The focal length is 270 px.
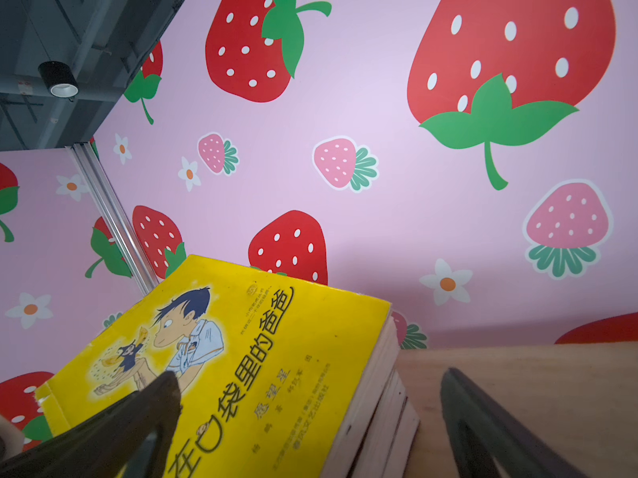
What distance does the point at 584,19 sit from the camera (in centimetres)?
24.0

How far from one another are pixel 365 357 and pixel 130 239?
719 millimetres

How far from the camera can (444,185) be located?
329 mm

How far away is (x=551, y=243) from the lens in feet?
0.985

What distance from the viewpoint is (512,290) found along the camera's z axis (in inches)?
13.03

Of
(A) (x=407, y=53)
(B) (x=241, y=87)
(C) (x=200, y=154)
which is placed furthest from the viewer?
(C) (x=200, y=154)

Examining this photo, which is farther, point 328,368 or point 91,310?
point 91,310

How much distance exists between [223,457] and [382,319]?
9.4cm

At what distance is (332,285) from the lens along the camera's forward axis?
0.448m

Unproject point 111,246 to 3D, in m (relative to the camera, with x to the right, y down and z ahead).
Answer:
(-0.506, 0.017, 0.636)

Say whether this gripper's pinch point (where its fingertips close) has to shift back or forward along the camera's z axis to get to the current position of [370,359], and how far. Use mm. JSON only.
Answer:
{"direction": "forward", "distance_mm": 35}

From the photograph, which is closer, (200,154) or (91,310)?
(200,154)

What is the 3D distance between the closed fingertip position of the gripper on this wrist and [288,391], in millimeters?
42

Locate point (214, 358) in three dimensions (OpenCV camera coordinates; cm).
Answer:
(-6.3, 6.7, 16.0)

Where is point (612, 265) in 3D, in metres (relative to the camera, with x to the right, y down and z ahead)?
(0.298, 0.025, 0.283)

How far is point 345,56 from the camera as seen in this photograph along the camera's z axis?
0.337m

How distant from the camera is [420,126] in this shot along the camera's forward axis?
0.322m

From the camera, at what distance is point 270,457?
113 millimetres

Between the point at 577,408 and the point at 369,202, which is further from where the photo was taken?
the point at 369,202

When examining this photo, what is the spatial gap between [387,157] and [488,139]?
4.33 inches

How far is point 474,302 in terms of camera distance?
0.355 meters

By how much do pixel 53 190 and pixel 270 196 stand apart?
52.4 centimetres

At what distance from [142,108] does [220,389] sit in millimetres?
595

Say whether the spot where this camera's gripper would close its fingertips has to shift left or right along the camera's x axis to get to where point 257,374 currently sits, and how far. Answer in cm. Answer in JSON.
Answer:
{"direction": "left", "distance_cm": 2.9}

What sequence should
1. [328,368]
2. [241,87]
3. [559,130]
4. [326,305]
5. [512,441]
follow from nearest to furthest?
[512,441] → [328,368] → [326,305] → [559,130] → [241,87]

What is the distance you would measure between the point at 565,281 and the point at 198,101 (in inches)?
22.81

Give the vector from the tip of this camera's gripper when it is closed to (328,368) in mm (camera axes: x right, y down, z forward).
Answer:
(9, 10, 37)
